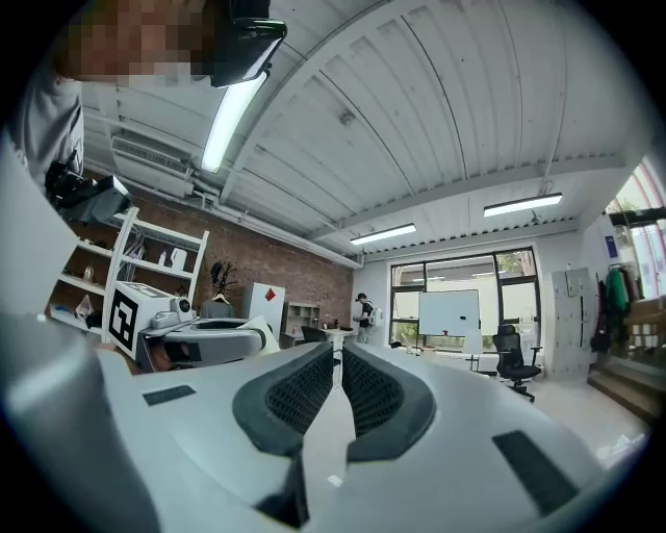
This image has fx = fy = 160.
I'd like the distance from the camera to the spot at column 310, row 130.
Looking through the camera, the spot at column 310, row 130 is about 130.9 centimetres away.
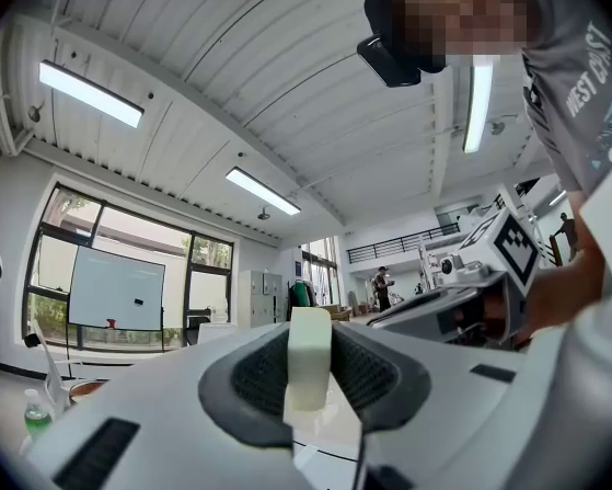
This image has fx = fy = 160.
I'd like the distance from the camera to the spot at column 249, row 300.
Looking through the camera, the spot at column 249, row 300 is about 291.8 centimetres away.
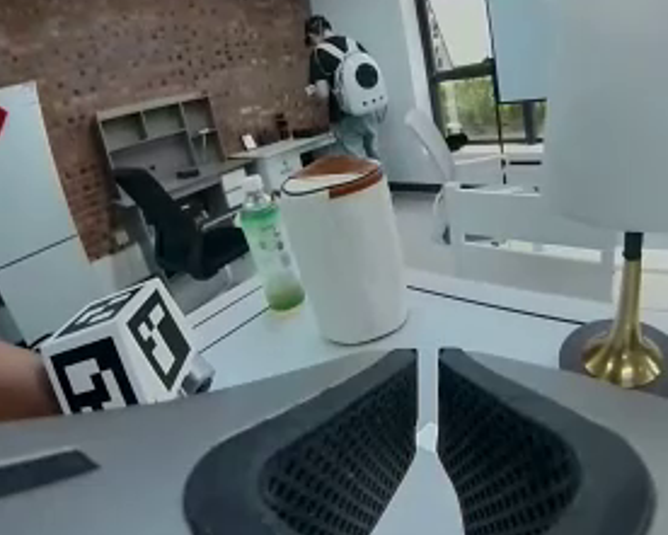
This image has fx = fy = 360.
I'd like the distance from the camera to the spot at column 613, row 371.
Looking through the camera, the spot at column 613, row 371 is about 30.7 centimetres away.
